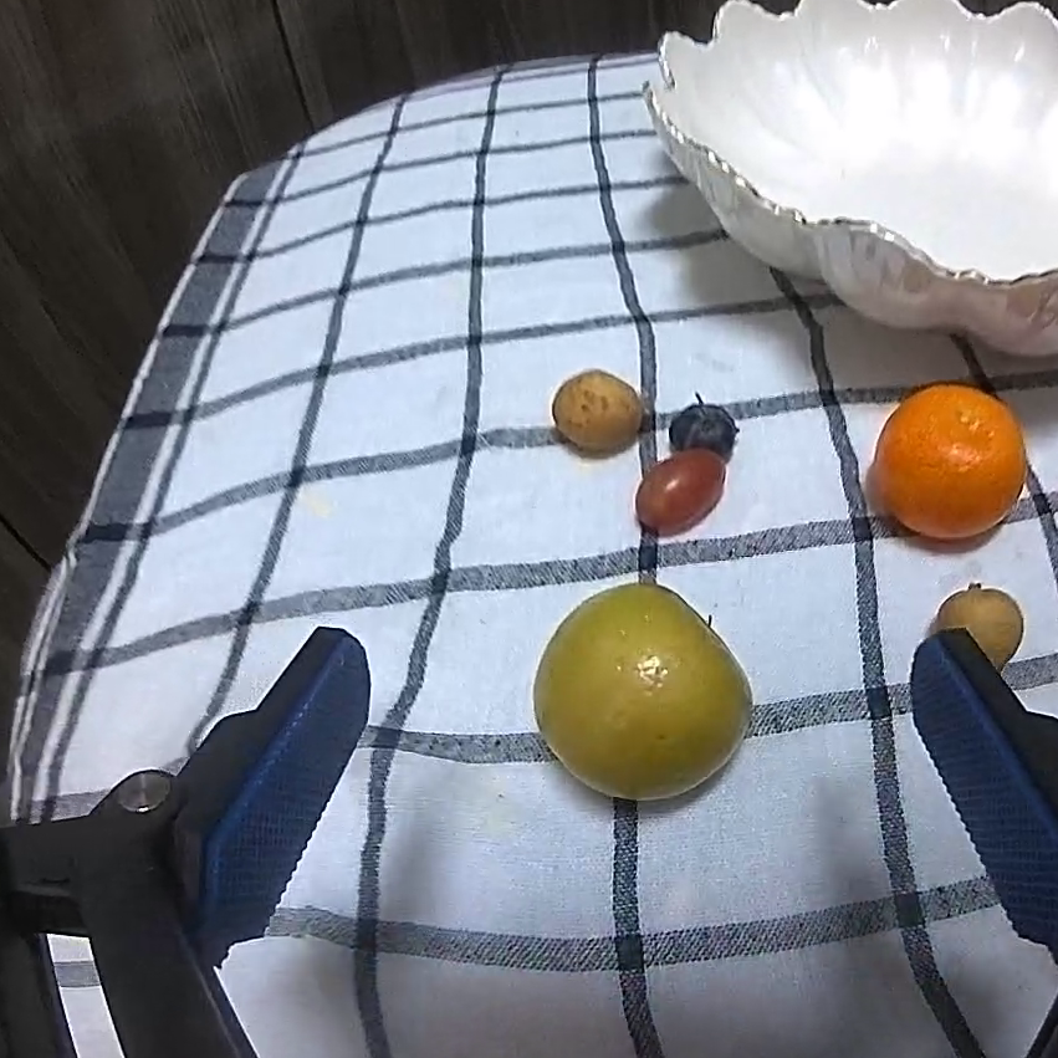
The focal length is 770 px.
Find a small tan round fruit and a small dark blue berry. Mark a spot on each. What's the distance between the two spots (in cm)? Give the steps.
Small tan round fruit: pixel (596, 410), depth: about 23.0 cm
Small dark blue berry: pixel (699, 428), depth: about 23.2 cm
Difference in the image plane: about 3.2 cm
Depth difference = 23.2 - 23.0 = 0.2 cm
Total distance = sqrt(difference in the image plane^2 + depth difference^2) = sqrt(3.2^2 + 0.2^2) = 3.2 cm
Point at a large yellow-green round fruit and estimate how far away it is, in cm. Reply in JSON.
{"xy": [644, 703], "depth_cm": 14.3}
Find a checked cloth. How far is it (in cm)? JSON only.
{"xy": [506, 977], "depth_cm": 13.5}
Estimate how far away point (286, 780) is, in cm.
7.9
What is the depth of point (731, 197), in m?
0.238
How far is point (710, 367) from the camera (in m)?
0.265
